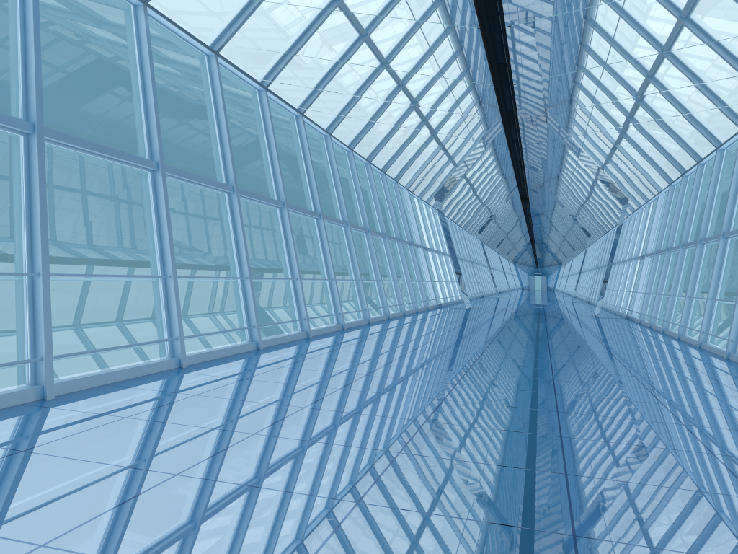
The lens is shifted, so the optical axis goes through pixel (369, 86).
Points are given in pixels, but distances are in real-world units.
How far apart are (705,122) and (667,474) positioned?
31.8 ft

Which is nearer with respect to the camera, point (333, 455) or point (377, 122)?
point (333, 455)

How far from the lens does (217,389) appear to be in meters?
5.57

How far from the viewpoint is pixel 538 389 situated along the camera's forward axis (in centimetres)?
648

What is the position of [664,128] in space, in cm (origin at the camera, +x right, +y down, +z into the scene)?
(583, 83, 1202)

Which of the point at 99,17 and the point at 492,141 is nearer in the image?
the point at 492,141

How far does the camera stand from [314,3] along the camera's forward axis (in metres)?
6.75

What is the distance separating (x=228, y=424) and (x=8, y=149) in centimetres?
5165

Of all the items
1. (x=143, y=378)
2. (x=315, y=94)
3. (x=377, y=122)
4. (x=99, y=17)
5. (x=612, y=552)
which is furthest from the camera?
(x=99, y=17)

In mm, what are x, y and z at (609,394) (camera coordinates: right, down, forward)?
(2518, 3218, 6391)

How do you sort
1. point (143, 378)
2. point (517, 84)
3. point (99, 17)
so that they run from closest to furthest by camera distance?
point (143, 378)
point (517, 84)
point (99, 17)

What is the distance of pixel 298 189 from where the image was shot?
3276 centimetres

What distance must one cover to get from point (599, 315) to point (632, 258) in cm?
241

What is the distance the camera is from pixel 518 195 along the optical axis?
18.5m

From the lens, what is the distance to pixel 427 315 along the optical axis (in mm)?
18056

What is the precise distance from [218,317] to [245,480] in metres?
32.8

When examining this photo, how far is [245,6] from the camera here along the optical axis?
293 inches

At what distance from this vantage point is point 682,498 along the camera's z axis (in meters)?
3.31

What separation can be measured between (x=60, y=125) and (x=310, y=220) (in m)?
27.2

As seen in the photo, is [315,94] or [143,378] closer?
[143,378]

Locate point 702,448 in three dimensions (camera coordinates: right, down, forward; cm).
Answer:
(239, 259, 438)

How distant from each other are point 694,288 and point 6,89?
5168cm

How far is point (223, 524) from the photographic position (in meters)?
2.66
